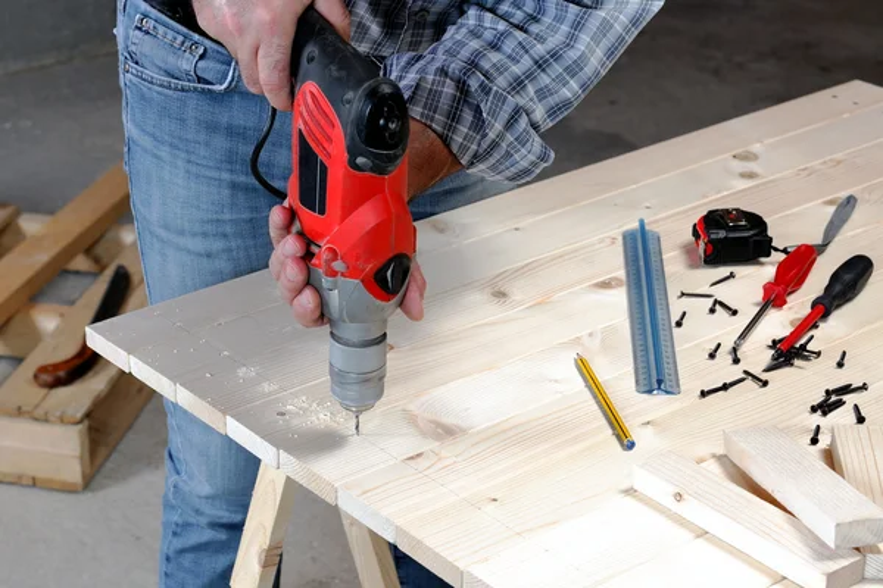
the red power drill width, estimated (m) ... 0.1
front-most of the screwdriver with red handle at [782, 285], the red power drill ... red power drill
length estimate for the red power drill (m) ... 0.3
